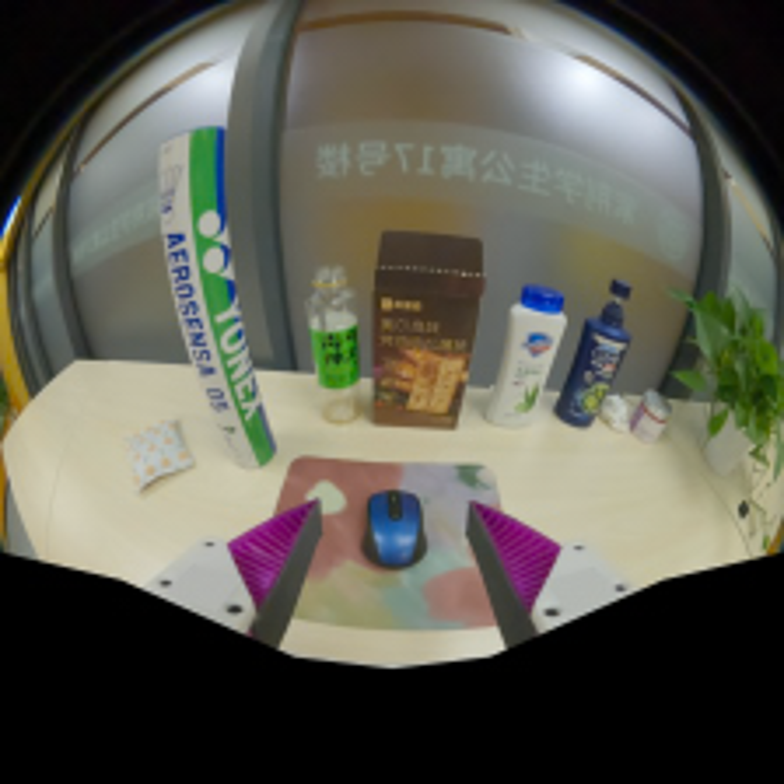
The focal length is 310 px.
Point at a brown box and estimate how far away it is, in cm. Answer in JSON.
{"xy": [428, 288], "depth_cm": 30.8}
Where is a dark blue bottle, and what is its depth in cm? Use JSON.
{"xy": [607, 341], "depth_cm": 33.6}
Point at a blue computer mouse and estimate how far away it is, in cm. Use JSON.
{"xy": [397, 533], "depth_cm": 25.9}
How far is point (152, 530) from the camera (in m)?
0.256
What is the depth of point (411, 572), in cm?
26.0
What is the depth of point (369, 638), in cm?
20.4
